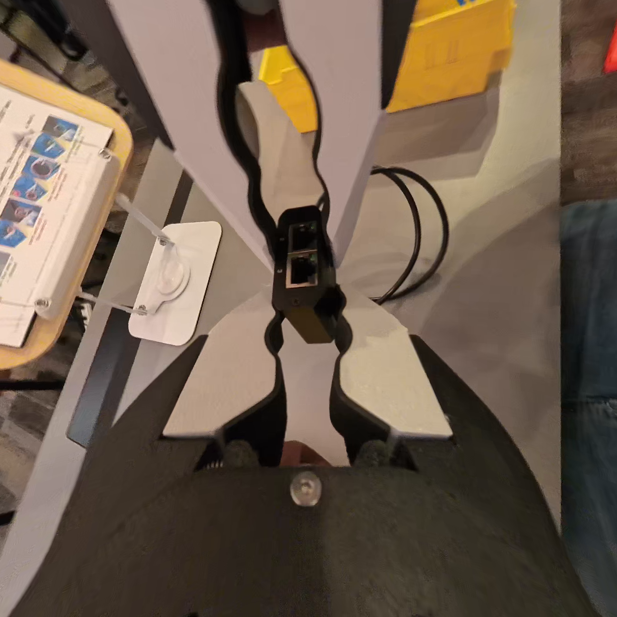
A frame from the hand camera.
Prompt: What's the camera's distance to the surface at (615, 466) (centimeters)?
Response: 21.3 centimeters

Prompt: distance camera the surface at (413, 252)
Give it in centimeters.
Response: 31.1 centimeters

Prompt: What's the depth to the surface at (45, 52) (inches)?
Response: 146.1 inches

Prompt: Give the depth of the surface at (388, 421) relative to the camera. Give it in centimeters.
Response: 6.4 centimeters

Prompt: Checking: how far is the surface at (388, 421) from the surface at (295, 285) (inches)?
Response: 2.4 inches

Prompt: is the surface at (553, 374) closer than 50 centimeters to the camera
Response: yes

